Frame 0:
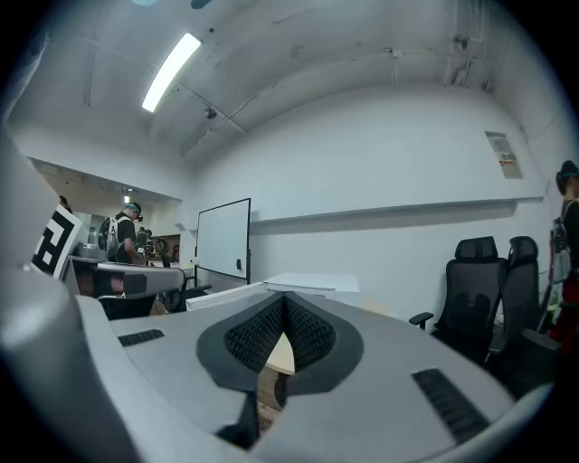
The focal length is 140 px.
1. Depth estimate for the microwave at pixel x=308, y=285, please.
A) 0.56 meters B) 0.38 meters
A
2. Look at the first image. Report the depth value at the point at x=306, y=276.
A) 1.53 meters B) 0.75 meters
B
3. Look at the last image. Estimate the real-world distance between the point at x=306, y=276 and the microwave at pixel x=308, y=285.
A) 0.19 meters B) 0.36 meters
A
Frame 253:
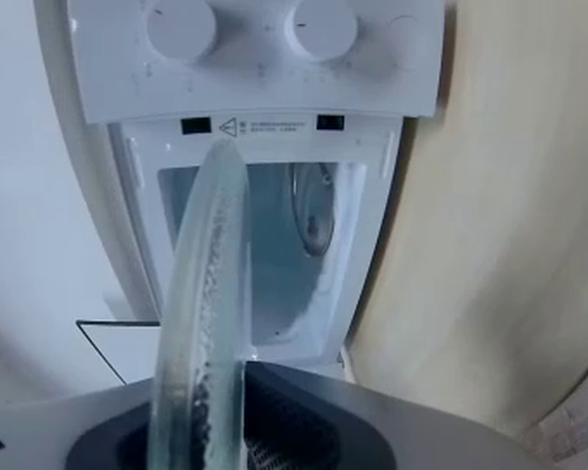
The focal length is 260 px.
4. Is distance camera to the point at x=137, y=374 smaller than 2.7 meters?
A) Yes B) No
A
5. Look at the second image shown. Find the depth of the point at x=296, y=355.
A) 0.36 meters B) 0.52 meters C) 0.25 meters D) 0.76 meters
A
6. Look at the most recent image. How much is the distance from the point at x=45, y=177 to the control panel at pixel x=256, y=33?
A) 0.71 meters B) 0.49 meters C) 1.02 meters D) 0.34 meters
C
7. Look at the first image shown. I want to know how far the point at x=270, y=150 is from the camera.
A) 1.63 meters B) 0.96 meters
A
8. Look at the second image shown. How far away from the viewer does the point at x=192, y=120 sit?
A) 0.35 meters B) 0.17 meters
B
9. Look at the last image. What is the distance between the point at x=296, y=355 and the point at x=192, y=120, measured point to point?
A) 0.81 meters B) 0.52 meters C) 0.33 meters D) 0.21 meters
C
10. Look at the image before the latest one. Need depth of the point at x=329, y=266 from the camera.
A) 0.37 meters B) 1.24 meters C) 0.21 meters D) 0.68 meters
B
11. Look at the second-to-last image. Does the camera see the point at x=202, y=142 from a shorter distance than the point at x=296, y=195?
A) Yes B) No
B
